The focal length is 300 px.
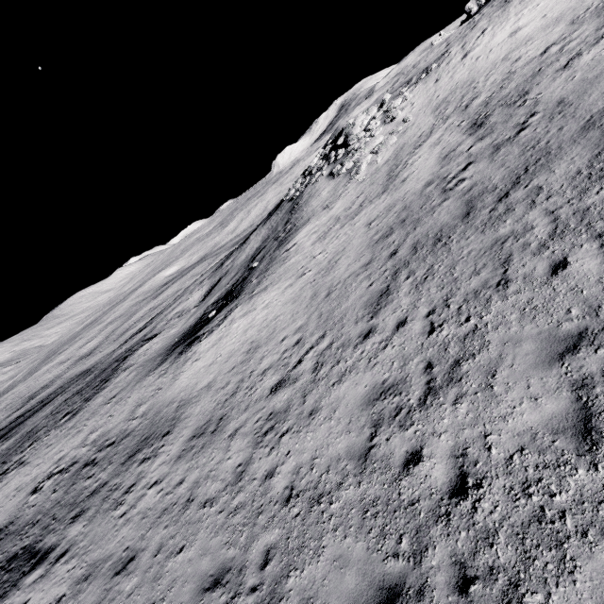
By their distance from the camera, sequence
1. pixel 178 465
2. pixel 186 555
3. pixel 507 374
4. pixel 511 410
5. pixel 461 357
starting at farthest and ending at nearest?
pixel 178 465 > pixel 186 555 > pixel 461 357 > pixel 507 374 > pixel 511 410

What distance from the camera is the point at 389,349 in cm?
909

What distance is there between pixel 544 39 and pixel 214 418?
83.2ft

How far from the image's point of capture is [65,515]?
12.9 m

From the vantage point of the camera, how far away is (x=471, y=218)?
1083 centimetres

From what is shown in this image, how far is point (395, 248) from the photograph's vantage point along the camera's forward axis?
1273 centimetres

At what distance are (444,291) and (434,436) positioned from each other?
14.9ft

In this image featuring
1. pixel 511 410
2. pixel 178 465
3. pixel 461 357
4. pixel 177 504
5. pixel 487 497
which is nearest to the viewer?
pixel 487 497

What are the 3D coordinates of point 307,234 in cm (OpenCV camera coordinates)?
(36, -473, 2117)

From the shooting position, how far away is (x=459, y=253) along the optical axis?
32.8ft

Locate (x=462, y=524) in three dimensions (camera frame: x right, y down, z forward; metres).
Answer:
(2.73, 3.77, 5.12)

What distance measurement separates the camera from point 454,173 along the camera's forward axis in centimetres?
1377

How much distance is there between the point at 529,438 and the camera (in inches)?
213

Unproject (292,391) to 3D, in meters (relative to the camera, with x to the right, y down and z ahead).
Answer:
(-0.35, 3.13, 10.59)

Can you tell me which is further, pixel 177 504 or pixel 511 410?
pixel 177 504

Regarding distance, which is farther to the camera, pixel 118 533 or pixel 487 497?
pixel 118 533

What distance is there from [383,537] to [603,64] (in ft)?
59.4

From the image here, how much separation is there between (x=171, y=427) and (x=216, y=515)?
633cm

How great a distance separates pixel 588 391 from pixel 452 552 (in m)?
3.66

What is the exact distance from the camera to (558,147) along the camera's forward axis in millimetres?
10367

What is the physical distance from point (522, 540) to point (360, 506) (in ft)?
9.36

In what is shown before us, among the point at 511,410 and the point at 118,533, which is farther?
the point at 118,533

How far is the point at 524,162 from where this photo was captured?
1102cm
